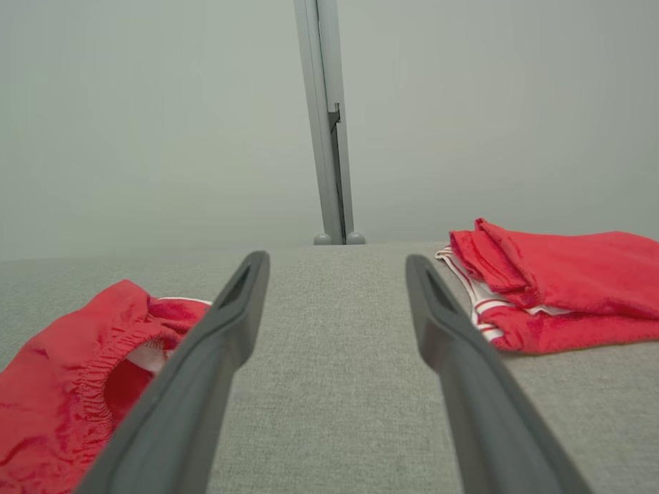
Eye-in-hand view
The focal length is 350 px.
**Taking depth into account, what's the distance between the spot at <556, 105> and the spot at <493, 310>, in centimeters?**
48.9

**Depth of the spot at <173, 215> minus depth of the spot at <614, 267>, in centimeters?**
49.7

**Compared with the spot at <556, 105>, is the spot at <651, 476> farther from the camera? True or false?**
False

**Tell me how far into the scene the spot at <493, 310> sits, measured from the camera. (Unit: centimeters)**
26.0

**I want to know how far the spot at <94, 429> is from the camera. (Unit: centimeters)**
18.9

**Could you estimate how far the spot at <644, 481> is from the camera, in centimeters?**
16.0

